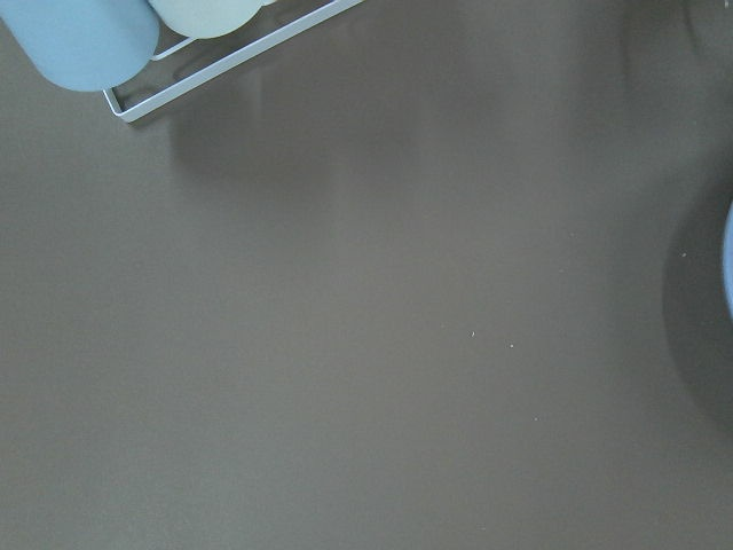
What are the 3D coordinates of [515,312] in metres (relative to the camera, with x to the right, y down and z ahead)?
(0.102, 0.023, 0.366)

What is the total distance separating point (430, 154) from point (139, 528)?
1.111 ft

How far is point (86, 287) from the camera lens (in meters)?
0.392

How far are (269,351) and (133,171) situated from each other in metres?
0.168

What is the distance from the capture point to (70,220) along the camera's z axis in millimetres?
396

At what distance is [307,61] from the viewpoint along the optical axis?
1.271 ft

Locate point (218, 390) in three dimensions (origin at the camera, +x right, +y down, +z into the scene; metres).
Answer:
(-0.106, 0.080, 0.381)

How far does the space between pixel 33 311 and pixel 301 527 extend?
0.252m

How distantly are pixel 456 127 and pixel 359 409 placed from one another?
8.25 inches

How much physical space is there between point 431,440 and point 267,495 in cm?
12.1

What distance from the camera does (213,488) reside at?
1.239 feet

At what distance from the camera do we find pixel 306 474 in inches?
14.68

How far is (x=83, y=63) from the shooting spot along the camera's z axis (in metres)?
0.290

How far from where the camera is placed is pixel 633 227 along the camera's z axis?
36.2 cm

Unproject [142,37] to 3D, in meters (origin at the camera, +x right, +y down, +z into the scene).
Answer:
(-0.128, -0.137, 0.303)

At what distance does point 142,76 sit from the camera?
0.397 meters

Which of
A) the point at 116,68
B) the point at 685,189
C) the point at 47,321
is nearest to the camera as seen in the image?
the point at 116,68

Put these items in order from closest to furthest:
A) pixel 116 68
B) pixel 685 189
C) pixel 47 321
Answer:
pixel 116 68
pixel 685 189
pixel 47 321

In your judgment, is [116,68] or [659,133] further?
[659,133]

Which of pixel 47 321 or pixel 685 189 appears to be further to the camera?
pixel 47 321

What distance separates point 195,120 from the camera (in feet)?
1.287

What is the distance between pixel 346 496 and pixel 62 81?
0.315m
